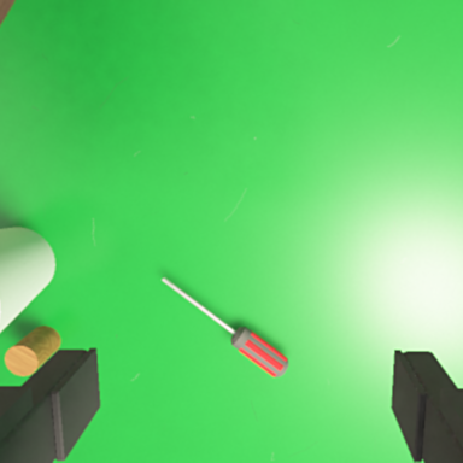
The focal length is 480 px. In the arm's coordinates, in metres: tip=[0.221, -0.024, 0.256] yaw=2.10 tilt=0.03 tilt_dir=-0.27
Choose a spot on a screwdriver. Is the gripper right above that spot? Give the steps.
Screwdriver: at (247, 343)
Going straight down, the gripper lands at: (272, 226)
Gap right in the image ~ -0.020 m
Gap up in the image ~ -0.095 m
Image right, in the arm's axes = (cos(yaw), sin(yaw)) = (cos(2.10), sin(2.10)) = (-0.505, 0.863)
Image up, in the arm's axes = (-sin(yaw), cos(yaw)) = (-0.863, -0.505)
Move = gap right * image right + gap up * image up = -0.020 * (-0.505, 0.863) + (-0.095) * (-0.863, -0.505) = (0.092, 0.031) m
Target = tip + move = (0.221, -0.024) + (0.092, 0.031) = (0.313, 0.007) m
Length of the move = sqrt(0.092**2 + 0.031**2) = 0.097 m
Lined up (within 0.02 m)? 0.097 >= 0.02, so no
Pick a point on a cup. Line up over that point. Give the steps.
Cup: at (9, 276)
Going straight down, the gripper lands at: (272, 226)
Gap right in the image ~ -0.178 m
Gap up in the image ~ -0.021 m
Image right, in the arm's axes = (cos(yaw), sin(yaw)) = (cos(2.10), sin(2.10)) = (-0.505, 0.863)
Image up, in the arm's axes = (-sin(yaw), cos(yaw)) = (-0.863, -0.505)
Move = gap right * image right + gap up * image up = -0.178 * (-0.505, 0.863) + (-0.021) * (-0.863, -0.505) = (0.108, -0.143) m
Target = tip + move = (0.221, -0.024) + (0.108, -0.143) = (0.329, -0.167) m
Length of the move = sqrt(0.108**2 + (-0.143)**2) = 0.179 m
Lined up before the move (within 0.02 m)? 0.179 >= 0.02, so no
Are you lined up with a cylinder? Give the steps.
Cylinder: at (33, 351)
Going straight down, the gripper lands at: (272, 226)
Gap right in the image ~ -0.191 m
Gap up in the image ~ -0.097 m
Image right, in the arm's axes = (cos(yaw), sin(yaw)) = (cos(2.10), sin(2.10)) = (-0.505, 0.863)
Image up, in the arm's axes = (-sin(yaw), cos(yaw)) = (-0.863, -0.505)
Move = gap right * image right + gap up * image up = -0.191 * (-0.505, 0.863) + (-0.097) * (-0.863, -0.505) = (0.180, -0.116) m
Target = tip + move = (0.221, -0.024) + (0.180, -0.116) = (0.401, -0.140) m
Length of the move = sqrt(0.180**2 + (-0.116)**2) = 0.214 m
Lined up (within 0.02 m)? 0.214 >= 0.02, so no
